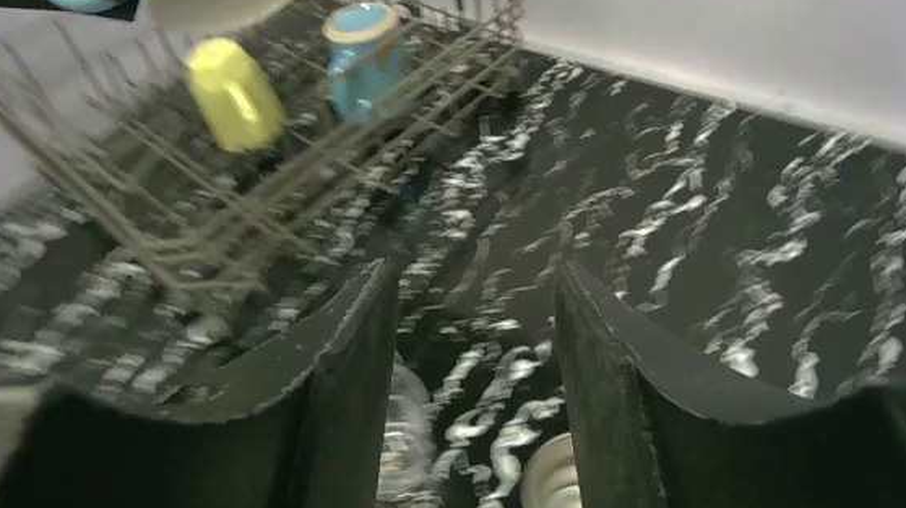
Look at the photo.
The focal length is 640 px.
If you walked around to the far side and faced the camera, would the tumbler be on your left or right relative to the yellow cup?
left
Copying the photo's arrangement of the yellow cup and the tumbler onto a shelf, which side would the yellow cup occupy, left or right?
left
